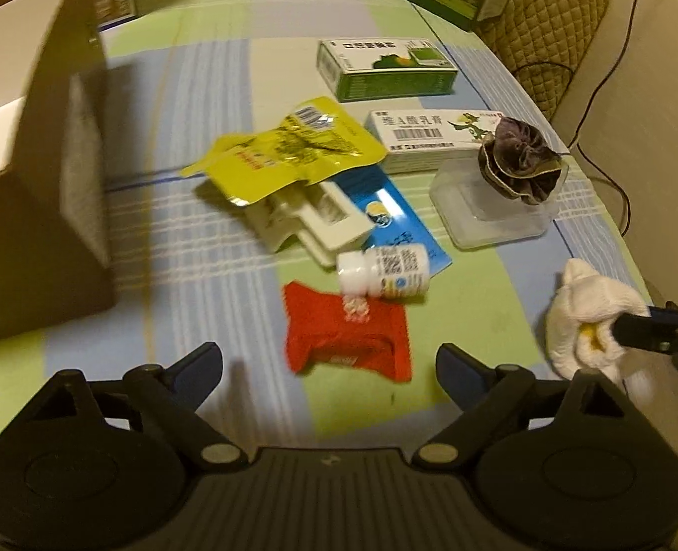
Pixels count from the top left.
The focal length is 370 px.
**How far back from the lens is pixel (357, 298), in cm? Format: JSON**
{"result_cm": 18.9}

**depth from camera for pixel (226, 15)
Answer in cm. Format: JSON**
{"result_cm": 32.5}

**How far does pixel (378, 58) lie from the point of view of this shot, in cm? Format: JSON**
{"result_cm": 27.2}

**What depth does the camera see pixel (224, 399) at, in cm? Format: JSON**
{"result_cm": 17.3}

